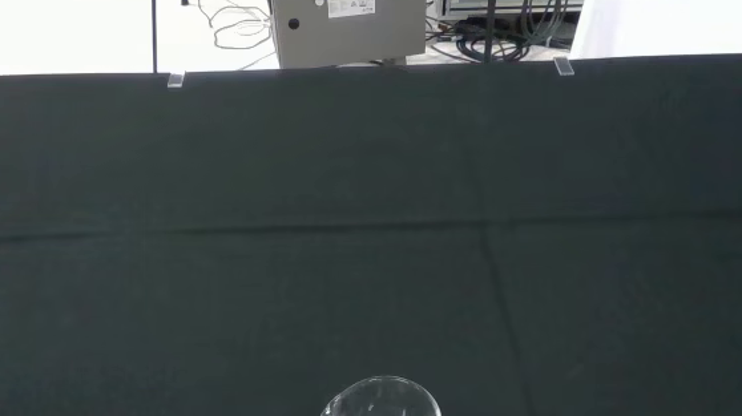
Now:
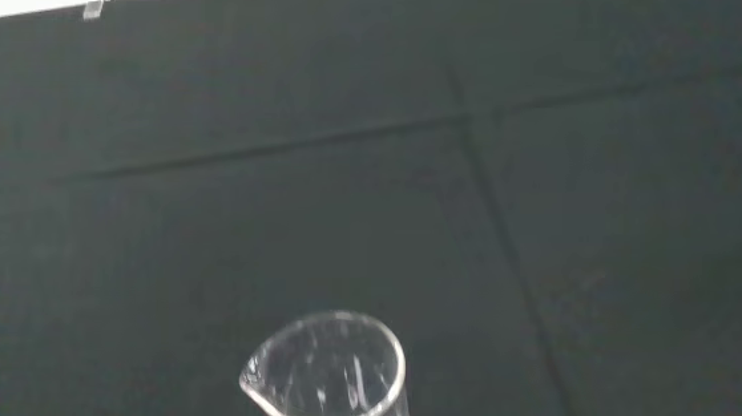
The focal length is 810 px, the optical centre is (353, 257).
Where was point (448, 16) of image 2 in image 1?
[478, 134]
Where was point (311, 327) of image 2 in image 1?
[379, 383]
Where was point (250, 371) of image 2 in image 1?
[327, 410]
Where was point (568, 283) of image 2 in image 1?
[557, 373]
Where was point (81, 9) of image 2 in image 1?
[165, 79]
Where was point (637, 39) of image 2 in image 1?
[629, 178]
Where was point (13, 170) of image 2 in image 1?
[112, 217]
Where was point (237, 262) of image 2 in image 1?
[296, 320]
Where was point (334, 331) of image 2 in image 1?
[394, 389]
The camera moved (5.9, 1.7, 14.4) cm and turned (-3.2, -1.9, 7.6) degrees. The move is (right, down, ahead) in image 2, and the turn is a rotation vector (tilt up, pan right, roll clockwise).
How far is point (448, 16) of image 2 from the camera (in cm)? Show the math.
Match in image 1: (478, 134)
Lens distortion: small
With the camera's turn undone = (478, 134) rotated by (3.2, 1.9, -7.6) degrees = (486, 69)
Disparity in y = 69 - 16 = 53 px
Pixels from centre = 69 - 257 = -188 px
Depth = (focal length * move down - pixels from centre * move ahead) / disparity = (810 * 1.7 - (-188) * 14.4) / 53 = (1377 - (-2707.2)) / 53 = 4084.2 / 53 = 77.1 cm
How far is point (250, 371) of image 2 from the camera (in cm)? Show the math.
Match in image 1: (327, 410)
Lens distortion: small
With the camera's turn undone = (327, 410) rotated by (3.2, 1.9, -7.6) degrees = (371, 364)
Disparity in x = 371 - 250 = 121 px
Pixels from centre = 371 - 353 = 18 px
Depth = (focal length * move right - pixels from centre * move ahead) / disparity = (810 * 5.9 - 18 * 14.4) / 121 = (4779 - 259.2) / 121 = 4519.8 / 121 = 37.4 cm
